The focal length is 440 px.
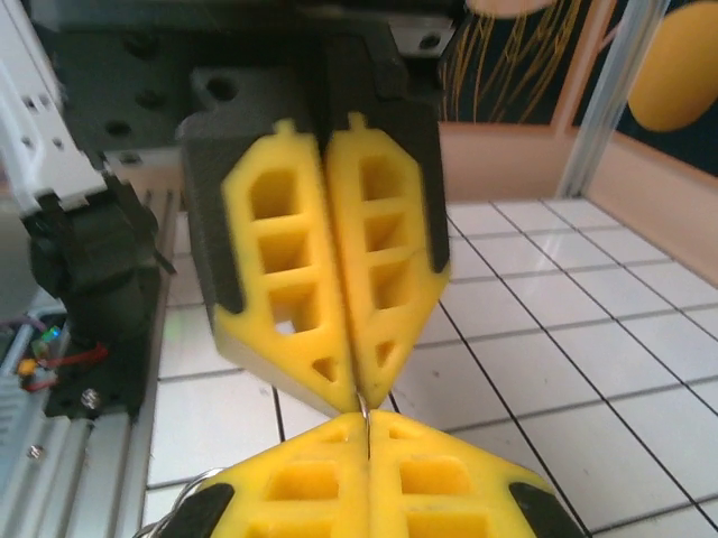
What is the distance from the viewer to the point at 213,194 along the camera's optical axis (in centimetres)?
8.5

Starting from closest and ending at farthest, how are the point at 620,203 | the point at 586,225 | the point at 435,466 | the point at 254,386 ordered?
1. the point at 435,466
2. the point at 254,386
3. the point at 586,225
4. the point at 620,203

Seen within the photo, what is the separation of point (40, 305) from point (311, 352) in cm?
47.6

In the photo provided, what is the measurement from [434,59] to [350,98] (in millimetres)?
46

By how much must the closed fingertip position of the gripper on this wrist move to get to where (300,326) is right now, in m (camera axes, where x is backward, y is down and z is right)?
(-0.011, -0.022, -0.016)

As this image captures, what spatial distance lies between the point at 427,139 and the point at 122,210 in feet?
1.046

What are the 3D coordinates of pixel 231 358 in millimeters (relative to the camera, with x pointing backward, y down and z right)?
(-103, 20, -30)

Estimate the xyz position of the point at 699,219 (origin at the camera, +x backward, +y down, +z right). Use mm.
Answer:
(-658, -82, 511)

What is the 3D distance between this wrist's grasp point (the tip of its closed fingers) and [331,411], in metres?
0.010

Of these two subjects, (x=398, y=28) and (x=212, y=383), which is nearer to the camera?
(x=398, y=28)

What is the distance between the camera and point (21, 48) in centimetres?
30.6

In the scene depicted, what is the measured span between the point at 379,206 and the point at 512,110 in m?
0.752

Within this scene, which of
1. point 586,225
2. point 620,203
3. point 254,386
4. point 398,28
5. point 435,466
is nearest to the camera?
point 435,466

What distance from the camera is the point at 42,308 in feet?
1.456

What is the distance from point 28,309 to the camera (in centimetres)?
44.1

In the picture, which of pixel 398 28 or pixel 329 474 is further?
pixel 398 28

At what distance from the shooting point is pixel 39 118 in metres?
0.312

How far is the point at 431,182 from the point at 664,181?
778 millimetres

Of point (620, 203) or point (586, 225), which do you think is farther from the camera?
point (620, 203)

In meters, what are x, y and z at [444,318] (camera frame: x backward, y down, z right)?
(-0.493, 0.050, 0.096)

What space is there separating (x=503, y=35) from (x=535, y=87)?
113 millimetres

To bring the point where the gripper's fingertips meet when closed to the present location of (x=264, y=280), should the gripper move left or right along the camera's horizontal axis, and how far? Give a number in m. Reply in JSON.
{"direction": "left", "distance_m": 0.021}

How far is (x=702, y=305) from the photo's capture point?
56.1 cm

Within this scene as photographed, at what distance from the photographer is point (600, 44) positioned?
2.371ft

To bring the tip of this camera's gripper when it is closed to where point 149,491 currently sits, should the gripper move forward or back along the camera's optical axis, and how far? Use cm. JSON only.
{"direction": "forward", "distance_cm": 21.5}

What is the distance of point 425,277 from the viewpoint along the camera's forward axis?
0.102 metres

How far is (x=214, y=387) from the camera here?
0.386 meters
